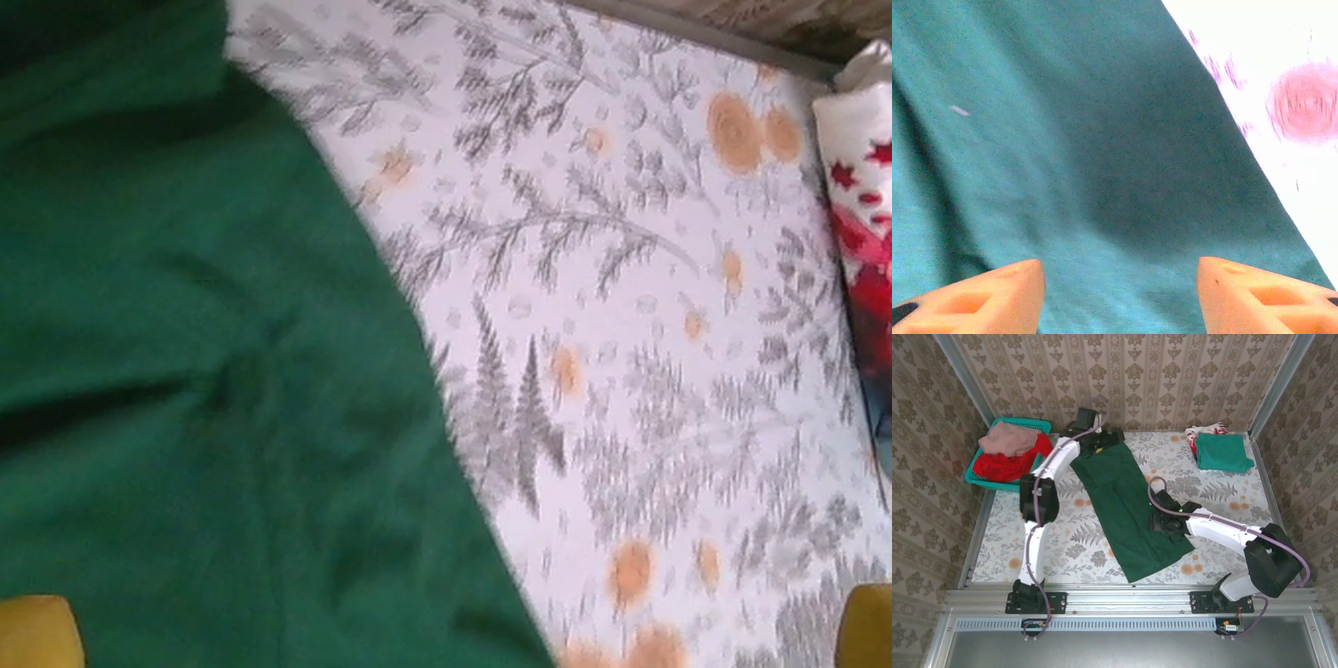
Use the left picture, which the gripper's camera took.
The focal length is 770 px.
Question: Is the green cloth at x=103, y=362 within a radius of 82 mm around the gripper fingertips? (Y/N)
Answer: N.

